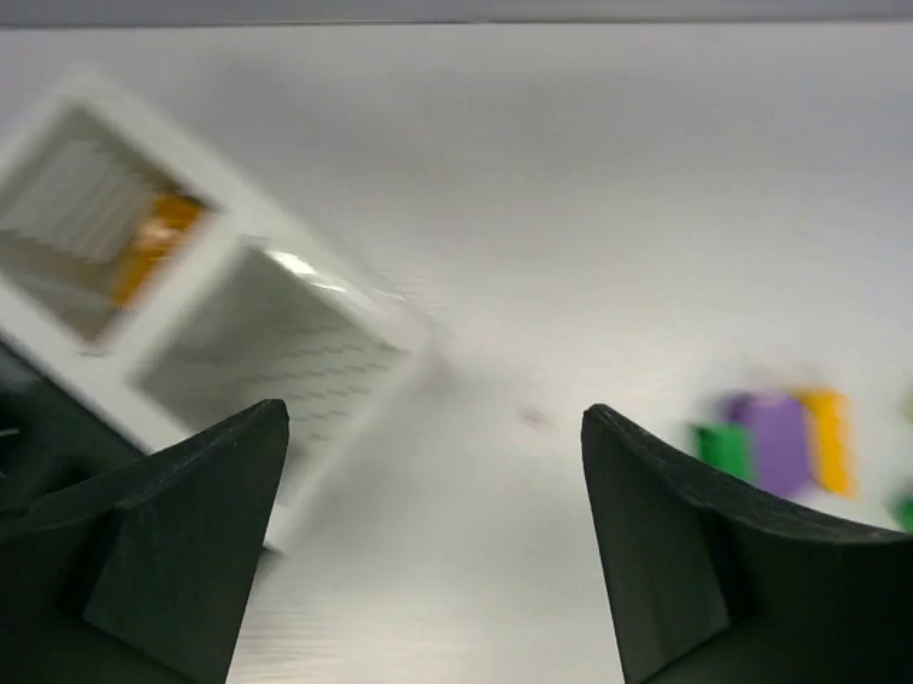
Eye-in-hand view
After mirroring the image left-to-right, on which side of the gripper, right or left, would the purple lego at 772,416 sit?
left
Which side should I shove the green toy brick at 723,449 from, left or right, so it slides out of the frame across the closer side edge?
left
